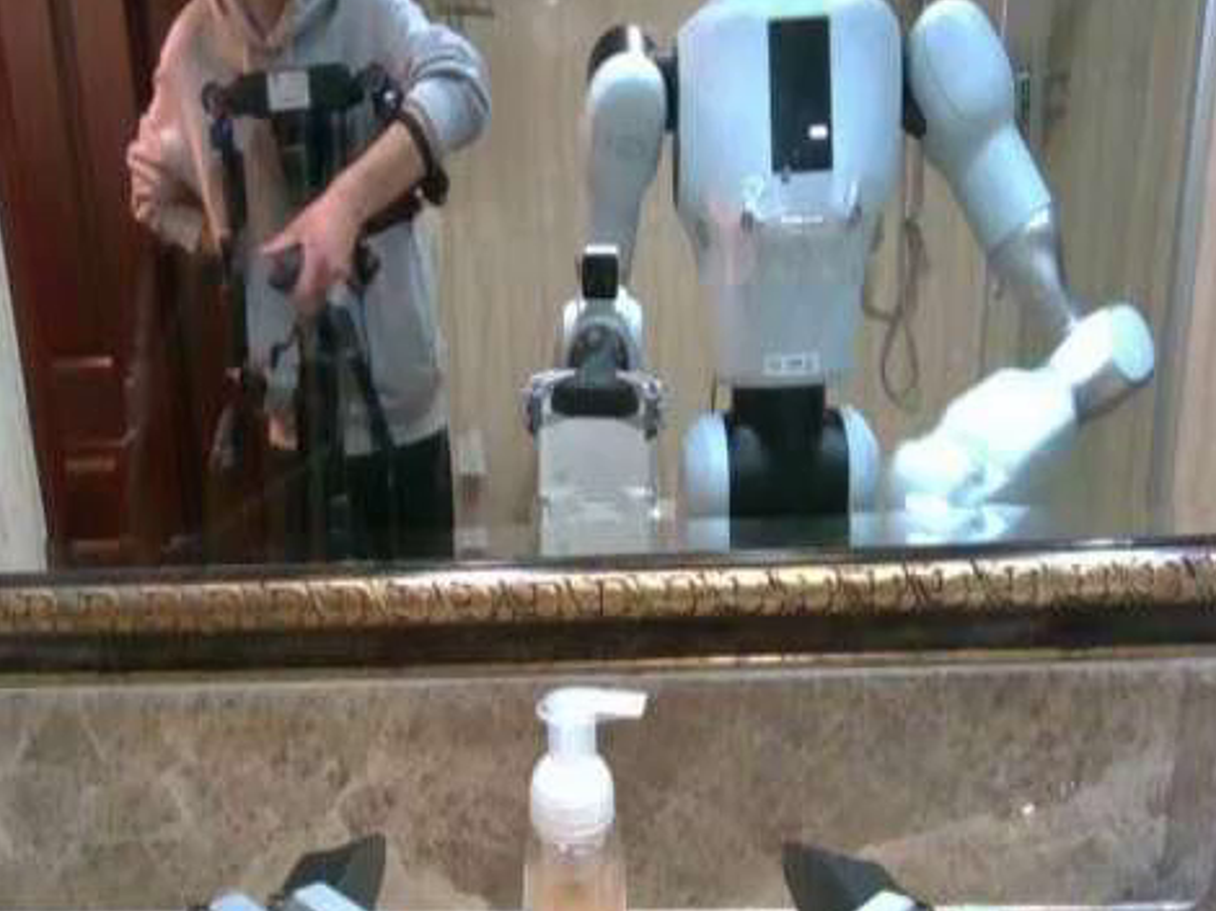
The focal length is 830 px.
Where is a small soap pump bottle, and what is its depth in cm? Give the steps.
Position in the image: (575, 857)
Edge pixels: (531, 819), (613, 827)
Apparent size = √((613 − 531)² + (827 − 819)²) = 82 px
True size ≈ 3.9 cm
Distance = focal length × true size ÷ apparent size = 830 × 3.9 ÷ 82 = 39.5 cm
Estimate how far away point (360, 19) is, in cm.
139.7
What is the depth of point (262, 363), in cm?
144.4
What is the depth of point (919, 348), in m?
2.606
